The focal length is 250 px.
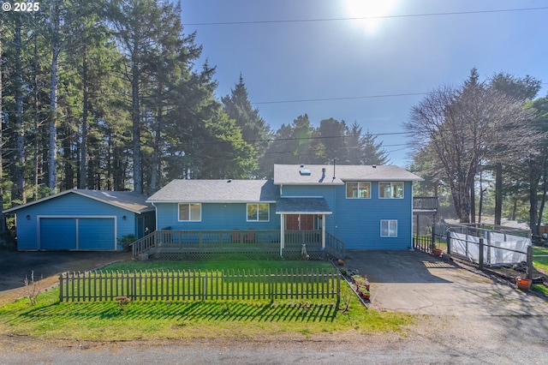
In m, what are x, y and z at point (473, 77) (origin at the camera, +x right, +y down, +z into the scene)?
(22.74, -11.98, 29.11)

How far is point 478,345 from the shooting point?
570cm

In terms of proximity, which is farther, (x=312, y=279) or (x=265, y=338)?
(x=312, y=279)

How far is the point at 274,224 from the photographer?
1623 centimetres

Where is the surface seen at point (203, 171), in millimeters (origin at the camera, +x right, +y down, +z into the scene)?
(-8276, -1254, 29859)

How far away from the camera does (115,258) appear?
13945 millimetres

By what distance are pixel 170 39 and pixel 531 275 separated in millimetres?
30901

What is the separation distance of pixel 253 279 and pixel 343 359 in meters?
3.64

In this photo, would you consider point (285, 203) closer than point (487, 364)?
No

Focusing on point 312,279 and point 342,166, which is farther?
point 342,166

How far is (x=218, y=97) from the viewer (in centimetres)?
4062

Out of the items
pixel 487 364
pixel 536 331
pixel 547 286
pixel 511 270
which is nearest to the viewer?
pixel 487 364

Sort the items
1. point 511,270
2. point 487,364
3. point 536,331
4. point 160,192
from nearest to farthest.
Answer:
point 487,364 < point 536,331 < point 511,270 < point 160,192

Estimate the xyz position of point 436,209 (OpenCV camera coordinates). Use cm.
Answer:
(1294, 215, 2033)

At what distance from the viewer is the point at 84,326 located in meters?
6.25

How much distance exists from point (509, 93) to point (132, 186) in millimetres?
51022

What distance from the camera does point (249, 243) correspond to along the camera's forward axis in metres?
14.6

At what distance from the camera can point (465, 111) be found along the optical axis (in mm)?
22078

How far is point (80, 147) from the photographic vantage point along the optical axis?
79.6 feet

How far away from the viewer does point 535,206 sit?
27.3 m

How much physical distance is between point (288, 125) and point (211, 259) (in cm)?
4339

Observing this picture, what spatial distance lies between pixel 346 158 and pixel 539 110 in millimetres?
24169

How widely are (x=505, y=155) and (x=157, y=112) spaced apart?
34462mm
